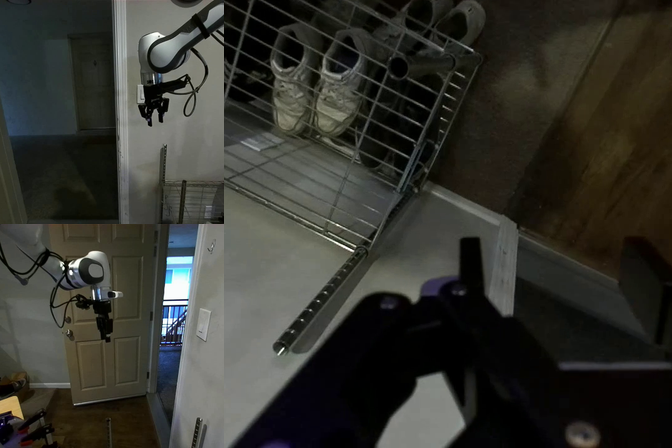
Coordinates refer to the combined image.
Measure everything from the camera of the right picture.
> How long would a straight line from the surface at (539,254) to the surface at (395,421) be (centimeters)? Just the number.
105.0
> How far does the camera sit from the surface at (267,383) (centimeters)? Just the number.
58.4
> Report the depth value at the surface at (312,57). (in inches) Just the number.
49.3
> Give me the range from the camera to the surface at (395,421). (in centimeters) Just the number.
60.9
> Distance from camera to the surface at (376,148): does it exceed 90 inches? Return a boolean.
False
